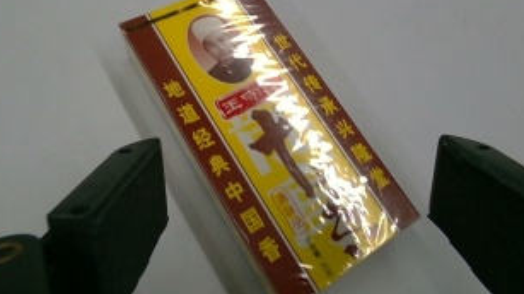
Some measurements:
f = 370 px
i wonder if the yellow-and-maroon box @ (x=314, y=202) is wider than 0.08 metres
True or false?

false

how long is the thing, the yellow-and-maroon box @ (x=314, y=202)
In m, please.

0.117

